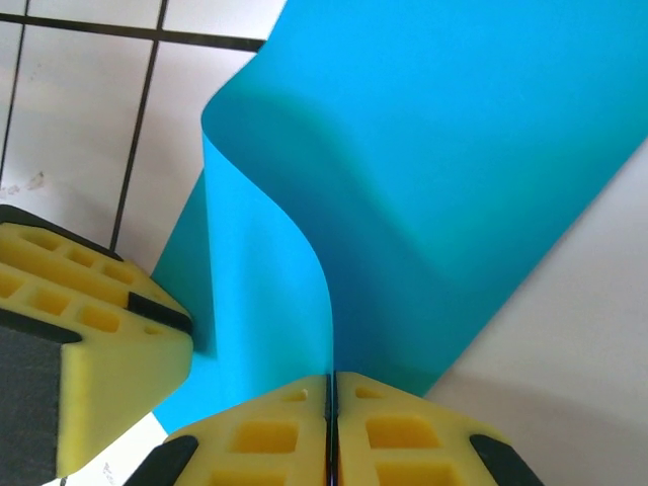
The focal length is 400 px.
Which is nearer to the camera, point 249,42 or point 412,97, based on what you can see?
point 412,97

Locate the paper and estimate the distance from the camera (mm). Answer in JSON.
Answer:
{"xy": [274, 294], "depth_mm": 106}

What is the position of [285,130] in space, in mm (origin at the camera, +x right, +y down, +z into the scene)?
(-10, -32, 109)

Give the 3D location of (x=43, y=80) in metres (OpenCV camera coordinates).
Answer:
(-0.128, -0.076, 0.181)

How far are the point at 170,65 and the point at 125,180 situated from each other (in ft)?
0.150

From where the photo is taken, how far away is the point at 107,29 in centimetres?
15.7

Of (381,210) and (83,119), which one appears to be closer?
(381,210)

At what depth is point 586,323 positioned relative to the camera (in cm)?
7.9

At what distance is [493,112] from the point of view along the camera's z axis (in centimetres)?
8.4

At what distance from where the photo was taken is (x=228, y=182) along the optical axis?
0.113 meters

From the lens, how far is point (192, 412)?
13.2 cm

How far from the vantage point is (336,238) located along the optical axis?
0.326 ft

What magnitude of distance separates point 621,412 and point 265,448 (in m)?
0.068

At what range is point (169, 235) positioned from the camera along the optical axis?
139 mm

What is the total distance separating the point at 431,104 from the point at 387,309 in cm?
4.8

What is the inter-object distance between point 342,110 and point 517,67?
4.0cm

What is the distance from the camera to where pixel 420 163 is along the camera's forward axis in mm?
91

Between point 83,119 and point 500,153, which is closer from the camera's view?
point 500,153
